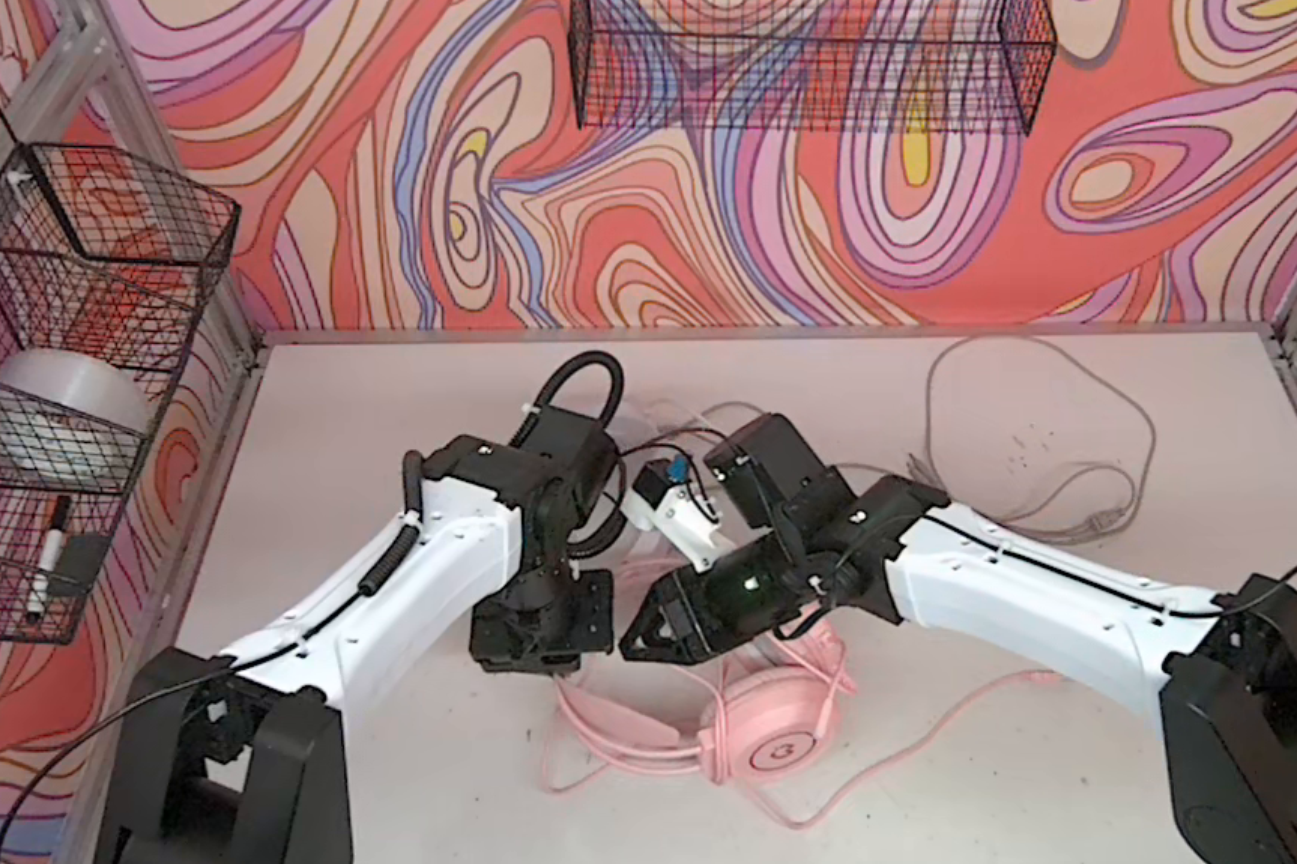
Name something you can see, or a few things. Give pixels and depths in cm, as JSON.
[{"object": "grey white headphone cable", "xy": [1151, 453], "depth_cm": 114.1}]
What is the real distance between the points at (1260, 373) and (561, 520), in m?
0.901
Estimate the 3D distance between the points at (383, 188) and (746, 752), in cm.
69.8
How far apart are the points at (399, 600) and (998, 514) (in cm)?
68.6
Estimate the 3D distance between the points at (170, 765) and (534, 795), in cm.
46.1
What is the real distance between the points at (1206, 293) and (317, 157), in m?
0.985
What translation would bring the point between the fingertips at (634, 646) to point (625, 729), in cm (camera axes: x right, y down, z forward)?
-0.3, 5.3, -4.1
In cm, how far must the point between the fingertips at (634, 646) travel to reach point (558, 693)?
6.7
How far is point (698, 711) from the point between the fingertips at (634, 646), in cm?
7.3
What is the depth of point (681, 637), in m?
0.774
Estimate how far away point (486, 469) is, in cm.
64.0
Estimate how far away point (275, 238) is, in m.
1.176
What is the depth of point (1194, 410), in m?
1.182
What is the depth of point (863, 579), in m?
0.660
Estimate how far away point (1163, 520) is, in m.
1.087
